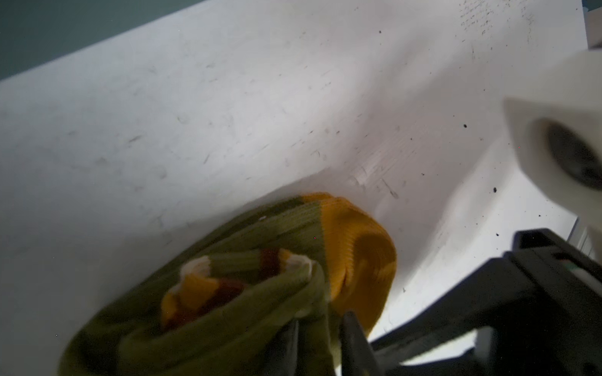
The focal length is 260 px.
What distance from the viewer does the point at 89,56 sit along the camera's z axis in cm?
8.2

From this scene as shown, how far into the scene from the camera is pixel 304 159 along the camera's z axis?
0.12 m

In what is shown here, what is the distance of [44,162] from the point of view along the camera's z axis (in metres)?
0.08

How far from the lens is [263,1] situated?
0.344ft

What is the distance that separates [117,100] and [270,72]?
2.16 inches

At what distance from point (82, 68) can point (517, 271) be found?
0.17m

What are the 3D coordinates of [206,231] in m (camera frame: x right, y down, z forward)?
(-0.037, 0.016, 0.104)

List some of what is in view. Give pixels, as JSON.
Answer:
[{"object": "striped cuffs", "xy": [222, 290]}]

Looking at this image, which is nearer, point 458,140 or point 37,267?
point 37,267

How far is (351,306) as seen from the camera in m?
0.12

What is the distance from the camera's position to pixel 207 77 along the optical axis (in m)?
0.10

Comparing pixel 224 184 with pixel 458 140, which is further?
pixel 458 140

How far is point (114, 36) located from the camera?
0.275 ft

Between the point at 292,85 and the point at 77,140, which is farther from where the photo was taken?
the point at 292,85

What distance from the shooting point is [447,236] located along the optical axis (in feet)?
0.59

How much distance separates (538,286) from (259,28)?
0.465 ft

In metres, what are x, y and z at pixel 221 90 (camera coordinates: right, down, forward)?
(-0.030, -0.035, 0.100)

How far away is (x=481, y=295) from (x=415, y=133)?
0.304 ft
